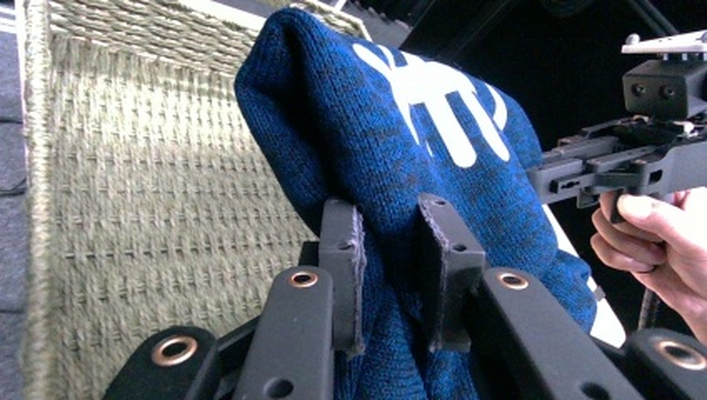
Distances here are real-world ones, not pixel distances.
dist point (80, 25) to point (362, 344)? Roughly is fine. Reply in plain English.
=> Estimated: 35 centimetres.
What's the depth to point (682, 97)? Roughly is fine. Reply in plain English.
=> 22 centimetres, roughly.
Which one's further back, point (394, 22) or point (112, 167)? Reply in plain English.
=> Point (394, 22) is further away.
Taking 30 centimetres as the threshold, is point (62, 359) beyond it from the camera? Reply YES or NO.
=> NO.
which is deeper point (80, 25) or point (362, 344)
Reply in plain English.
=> Point (80, 25).
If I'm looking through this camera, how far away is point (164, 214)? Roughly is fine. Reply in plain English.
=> About 27 centimetres from the camera.
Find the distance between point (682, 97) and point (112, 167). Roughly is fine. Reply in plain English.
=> Straight line: 39 centimetres.
